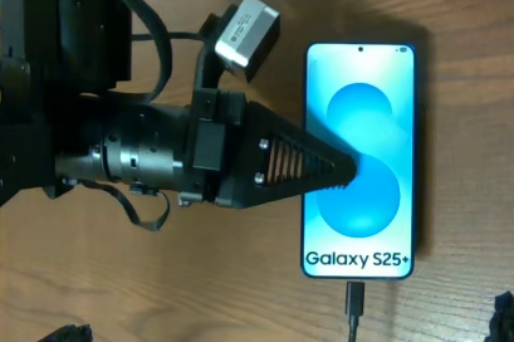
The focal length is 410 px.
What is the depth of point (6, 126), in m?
0.207
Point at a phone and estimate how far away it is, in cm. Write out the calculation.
Location: (358, 220)
Edges: (357, 278), (361, 44)
Size in pixels = sqrt((361 - 357)^2 + (278 - 44)^2) = 234 px
Physical size ≈ 15.8 cm
Depth = focal length * physical size / size in pixels = 410 * 15.8 / 234 = 27.7 cm
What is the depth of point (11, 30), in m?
0.224
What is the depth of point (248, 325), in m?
0.392
